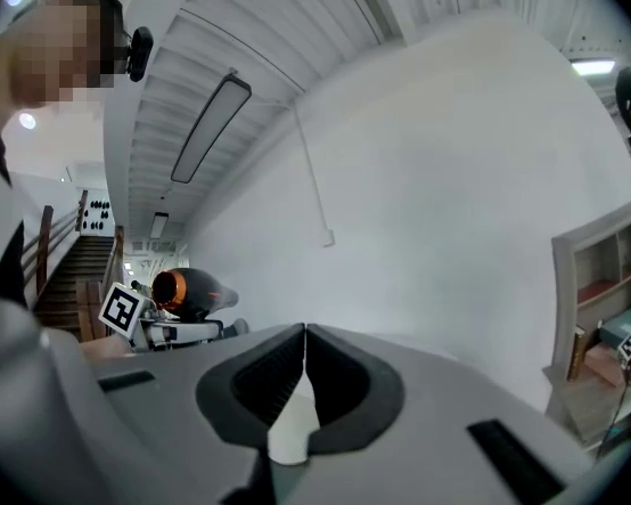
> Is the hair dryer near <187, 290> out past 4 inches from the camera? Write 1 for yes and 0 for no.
1
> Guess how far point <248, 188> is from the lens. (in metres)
Its depth is about 1.510 metres.
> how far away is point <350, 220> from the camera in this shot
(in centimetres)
About 94.1 centimetres from the camera.
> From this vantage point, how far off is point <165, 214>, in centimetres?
Close to 189.8 centimetres.
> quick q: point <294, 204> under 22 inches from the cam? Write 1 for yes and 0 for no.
0
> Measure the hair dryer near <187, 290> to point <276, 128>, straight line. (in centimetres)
Roughly 159.4 centimetres.
